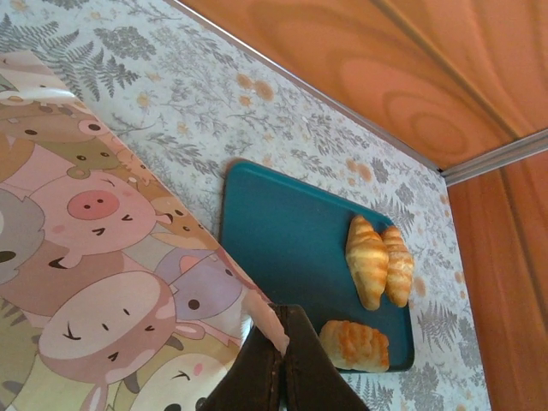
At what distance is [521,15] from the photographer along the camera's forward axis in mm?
546

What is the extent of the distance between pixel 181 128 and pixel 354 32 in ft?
1.198

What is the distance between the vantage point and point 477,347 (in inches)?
28.45

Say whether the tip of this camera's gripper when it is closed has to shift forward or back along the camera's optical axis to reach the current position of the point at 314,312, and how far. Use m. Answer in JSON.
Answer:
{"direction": "forward", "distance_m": 0.372}

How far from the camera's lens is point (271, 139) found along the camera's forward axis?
539mm

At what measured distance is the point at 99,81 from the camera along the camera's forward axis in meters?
0.389

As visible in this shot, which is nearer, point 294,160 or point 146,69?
point 146,69

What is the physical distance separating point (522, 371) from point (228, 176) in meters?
0.733

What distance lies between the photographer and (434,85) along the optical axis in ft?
2.256

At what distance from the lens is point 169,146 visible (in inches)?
16.46

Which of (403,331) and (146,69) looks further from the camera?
(403,331)

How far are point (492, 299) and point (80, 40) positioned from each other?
0.928 m

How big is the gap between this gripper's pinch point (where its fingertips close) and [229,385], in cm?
4.2

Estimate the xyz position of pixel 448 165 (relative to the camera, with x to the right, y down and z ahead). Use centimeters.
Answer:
(49.3, -11.1, 94.2)

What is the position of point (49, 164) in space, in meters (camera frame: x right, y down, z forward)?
(-0.123, -0.022, 0.180)

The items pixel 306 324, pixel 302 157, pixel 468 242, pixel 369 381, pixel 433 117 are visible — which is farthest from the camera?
pixel 468 242

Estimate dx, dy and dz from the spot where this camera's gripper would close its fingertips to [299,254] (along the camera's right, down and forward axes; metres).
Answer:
(0.034, 0.039, 0.390)

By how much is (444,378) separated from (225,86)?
2.117ft

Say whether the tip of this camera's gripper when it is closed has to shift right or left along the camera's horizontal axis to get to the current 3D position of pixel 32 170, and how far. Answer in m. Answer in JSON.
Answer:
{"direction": "left", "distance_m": 0.129}

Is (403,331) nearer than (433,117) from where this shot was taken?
Yes

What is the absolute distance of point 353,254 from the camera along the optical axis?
52.5cm

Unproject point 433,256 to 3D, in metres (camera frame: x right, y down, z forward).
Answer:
(0.351, 0.114, 0.733)

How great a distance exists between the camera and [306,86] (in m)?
0.655

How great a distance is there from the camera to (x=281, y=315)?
0.273 feet

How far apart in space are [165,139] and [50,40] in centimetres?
16.1

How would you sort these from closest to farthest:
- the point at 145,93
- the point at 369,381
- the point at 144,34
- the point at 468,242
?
the point at 145,93, the point at 144,34, the point at 369,381, the point at 468,242

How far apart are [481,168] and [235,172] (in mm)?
734
